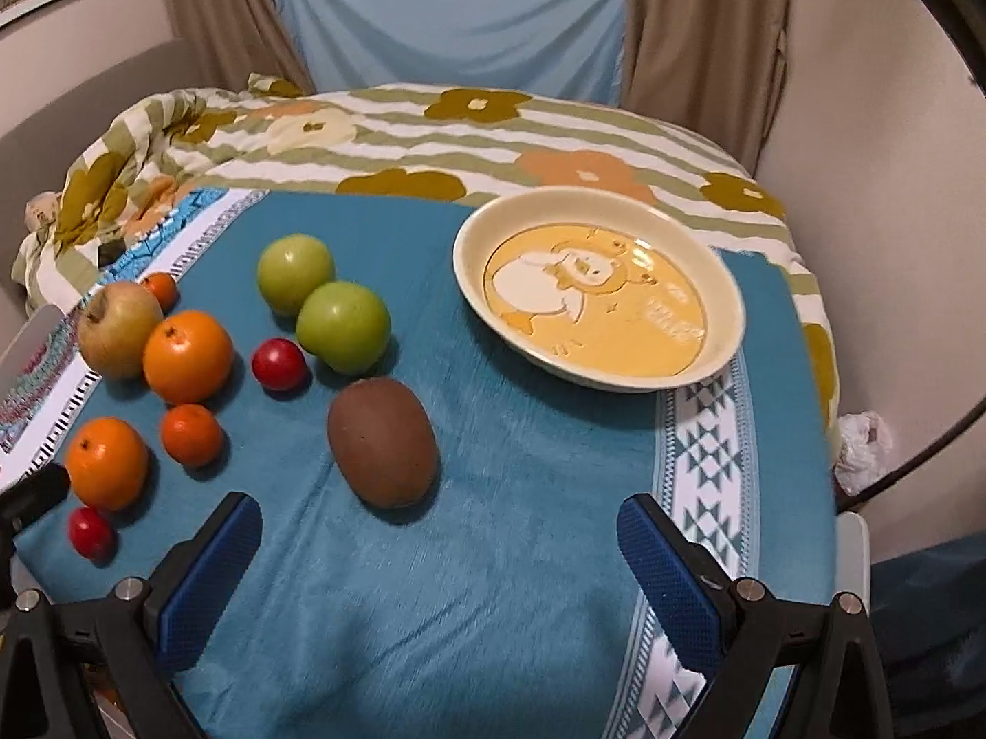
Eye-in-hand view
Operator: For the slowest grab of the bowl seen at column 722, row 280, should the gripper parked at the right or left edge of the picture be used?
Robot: left
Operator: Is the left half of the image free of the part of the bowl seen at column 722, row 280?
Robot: yes
